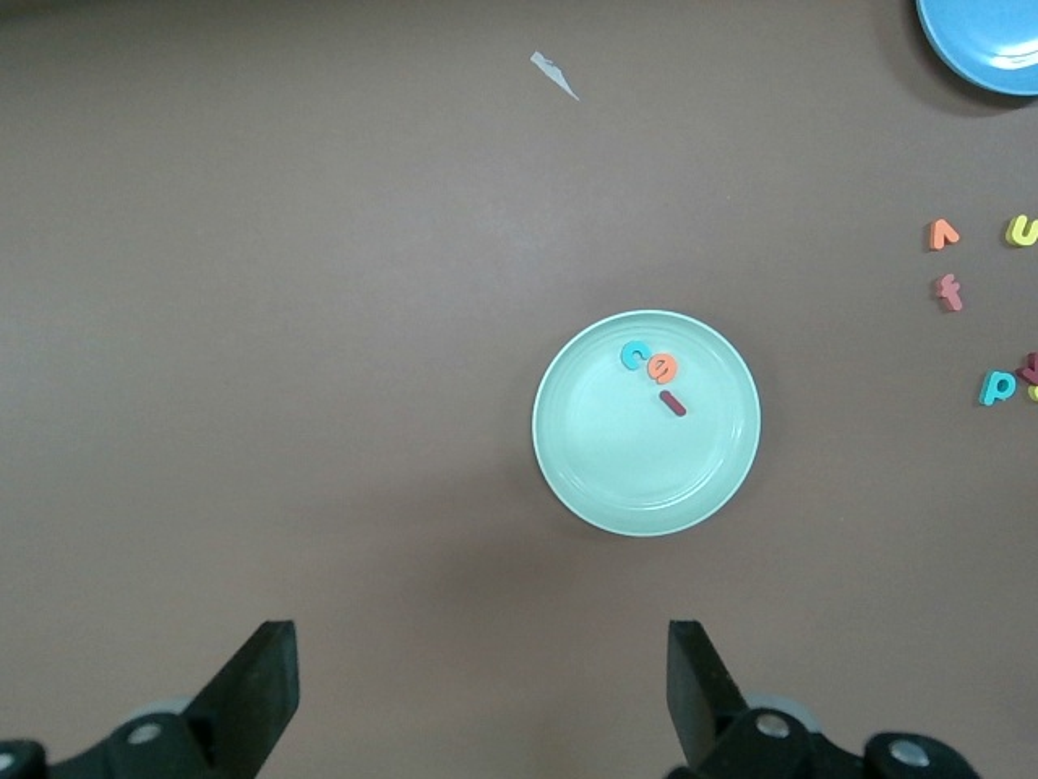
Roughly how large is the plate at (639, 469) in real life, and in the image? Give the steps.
Physical size ~ 19.7 cm
Edge pixels: (532, 423), (759, 423)
Size in pixels = 759 - 532 = 227 px
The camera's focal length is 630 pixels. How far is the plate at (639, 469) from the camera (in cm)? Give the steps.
Depth = focal length * physical size / size in pixels = 630 * 19.7 / 227 = 54.7 cm
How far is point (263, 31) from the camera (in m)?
0.53
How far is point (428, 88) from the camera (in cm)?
53.3
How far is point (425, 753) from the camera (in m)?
0.59
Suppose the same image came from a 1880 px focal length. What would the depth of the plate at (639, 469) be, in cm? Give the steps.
Depth = focal length * physical size / size in pixels = 1880 * 19.7 / 227 = 163.2 cm
